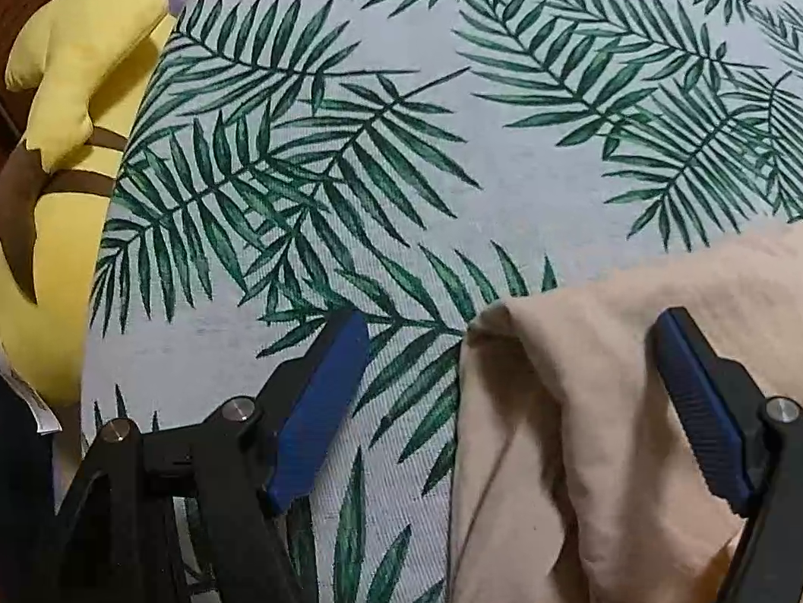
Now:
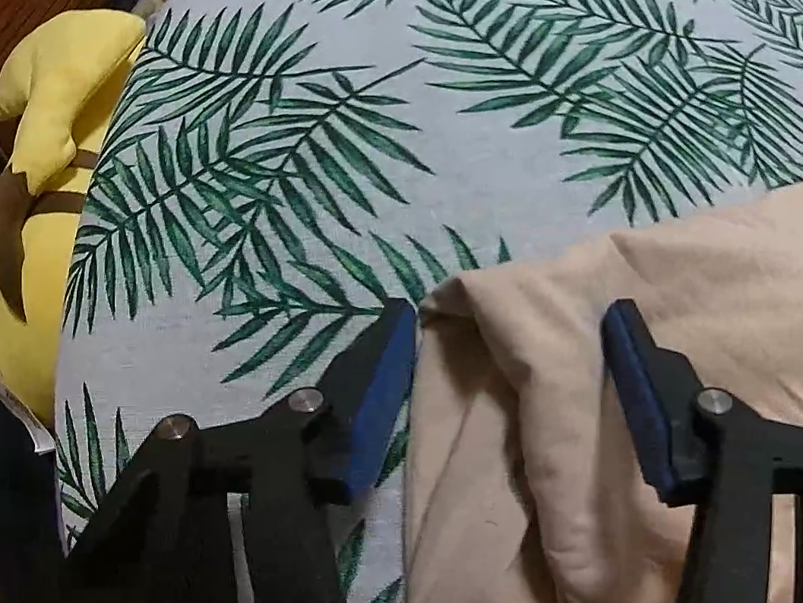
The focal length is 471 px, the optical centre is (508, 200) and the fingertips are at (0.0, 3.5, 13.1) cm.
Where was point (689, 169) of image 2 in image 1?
[719, 197]
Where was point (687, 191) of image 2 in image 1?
[717, 218]
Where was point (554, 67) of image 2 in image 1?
[596, 85]
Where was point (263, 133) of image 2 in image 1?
[306, 134]
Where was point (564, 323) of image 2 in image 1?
[613, 346]
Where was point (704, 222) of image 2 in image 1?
[733, 250]
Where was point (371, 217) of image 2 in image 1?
[420, 228]
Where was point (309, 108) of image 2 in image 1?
[354, 111]
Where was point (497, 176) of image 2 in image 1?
[542, 194]
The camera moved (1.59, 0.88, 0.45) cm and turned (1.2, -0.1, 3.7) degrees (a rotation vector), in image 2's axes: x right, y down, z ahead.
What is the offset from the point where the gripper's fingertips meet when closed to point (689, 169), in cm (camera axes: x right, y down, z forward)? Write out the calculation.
Match in image 1: (719, 197)
Lens distortion: too large to triangulate
Estimated depth ≈ 17.3 cm
Right of the camera ≈ 7.0 cm
Down from the camera ≈ -1.2 cm
From the fingertips = (right, down, depth) - fingertips = (7.0, -1.2, 17.3) - (0.0, 3.5, 13.1) = (7.0, -4.7, 4.2) cm
Would closing now pinch that exact spot? no
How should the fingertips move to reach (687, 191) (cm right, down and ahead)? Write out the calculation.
Match in image 1: (717, 218)
Lens distortion: too large to triangulate
Estimated depth ≈ 16.7 cm
Right of the camera ≈ 6.7 cm
Down from the camera ≈ -0.3 cm
From the fingertips = (right, down, depth) - fingertips = (6.7, -0.3, 16.7) - (0.0, 3.5, 13.1) = (6.7, -3.8, 3.6) cm
Would closing now pinch that exact spot? no
